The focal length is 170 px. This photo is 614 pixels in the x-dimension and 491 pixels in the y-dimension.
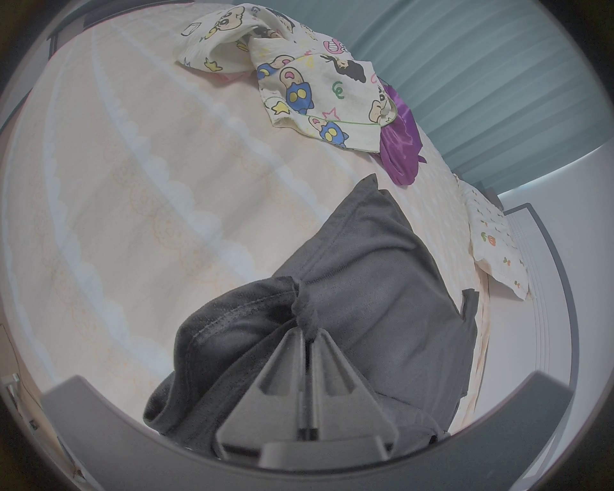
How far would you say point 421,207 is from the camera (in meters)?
0.266

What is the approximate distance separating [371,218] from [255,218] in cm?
10.6

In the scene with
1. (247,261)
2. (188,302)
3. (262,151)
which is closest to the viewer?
(188,302)

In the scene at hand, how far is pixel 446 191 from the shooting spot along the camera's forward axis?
1.507 ft

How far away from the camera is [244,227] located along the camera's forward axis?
10.5 centimetres

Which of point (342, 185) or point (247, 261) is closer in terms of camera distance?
point (247, 261)

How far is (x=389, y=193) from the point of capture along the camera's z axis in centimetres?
17.5

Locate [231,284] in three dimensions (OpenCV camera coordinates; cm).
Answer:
(-4.4, 2.3, 9.2)

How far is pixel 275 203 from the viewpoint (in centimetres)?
12.1

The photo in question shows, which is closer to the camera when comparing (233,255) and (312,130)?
(233,255)

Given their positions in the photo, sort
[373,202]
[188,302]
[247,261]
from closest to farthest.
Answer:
[188,302]
[247,261]
[373,202]

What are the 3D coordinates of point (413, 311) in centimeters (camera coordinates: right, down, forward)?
(11.6, 7.2, 15.4)

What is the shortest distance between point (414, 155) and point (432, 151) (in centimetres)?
62.2

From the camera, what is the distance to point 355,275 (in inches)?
5.09

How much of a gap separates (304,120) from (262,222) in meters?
0.138

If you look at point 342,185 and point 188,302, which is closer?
point 188,302

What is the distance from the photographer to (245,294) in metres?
0.091

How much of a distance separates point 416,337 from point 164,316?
0.220 metres

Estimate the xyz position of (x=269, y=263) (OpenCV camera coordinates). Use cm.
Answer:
(-2.4, 1.2, 10.7)

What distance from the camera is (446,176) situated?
0.574m

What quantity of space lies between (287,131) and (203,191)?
108 mm

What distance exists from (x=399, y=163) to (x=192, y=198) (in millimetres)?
260

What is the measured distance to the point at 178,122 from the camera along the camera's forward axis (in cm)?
9.5
